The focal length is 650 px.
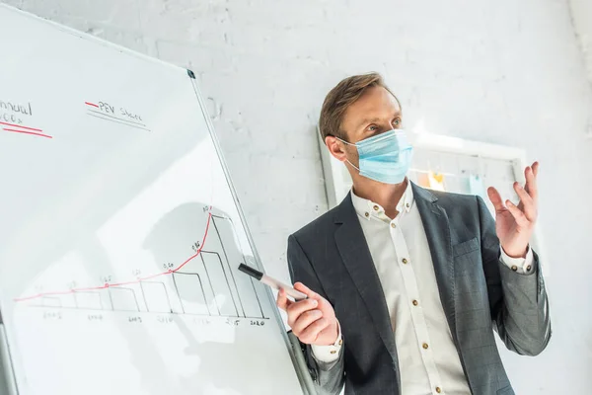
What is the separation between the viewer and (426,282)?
1.27 meters

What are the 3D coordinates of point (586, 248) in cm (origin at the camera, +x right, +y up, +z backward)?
(110, -19, -245)

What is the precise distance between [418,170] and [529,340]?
0.84m

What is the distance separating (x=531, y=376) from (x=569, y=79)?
4.27ft

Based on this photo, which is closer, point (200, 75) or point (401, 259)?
point (401, 259)

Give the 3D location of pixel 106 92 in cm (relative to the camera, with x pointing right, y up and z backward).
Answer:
(-33, 18, -111)

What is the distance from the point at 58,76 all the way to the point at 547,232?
6.04 ft

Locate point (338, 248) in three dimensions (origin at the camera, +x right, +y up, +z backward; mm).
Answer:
(87, -104, -1316)

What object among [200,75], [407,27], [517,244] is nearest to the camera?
[517,244]

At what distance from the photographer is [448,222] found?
1.30 metres

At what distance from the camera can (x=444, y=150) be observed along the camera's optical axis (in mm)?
2072

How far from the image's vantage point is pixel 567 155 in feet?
8.35

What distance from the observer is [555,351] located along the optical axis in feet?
7.18

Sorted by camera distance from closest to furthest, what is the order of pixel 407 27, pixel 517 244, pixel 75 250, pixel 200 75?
pixel 75 250 → pixel 517 244 → pixel 200 75 → pixel 407 27

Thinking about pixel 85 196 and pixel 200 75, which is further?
pixel 200 75

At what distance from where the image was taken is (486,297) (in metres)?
1.25

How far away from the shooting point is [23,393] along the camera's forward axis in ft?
2.62

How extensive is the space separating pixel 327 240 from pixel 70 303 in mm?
585

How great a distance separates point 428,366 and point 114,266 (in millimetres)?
611

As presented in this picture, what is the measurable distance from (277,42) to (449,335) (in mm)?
945

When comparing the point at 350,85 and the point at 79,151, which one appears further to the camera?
the point at 350,85

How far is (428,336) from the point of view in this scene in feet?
4.04

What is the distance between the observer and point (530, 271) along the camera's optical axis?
118 centimetres
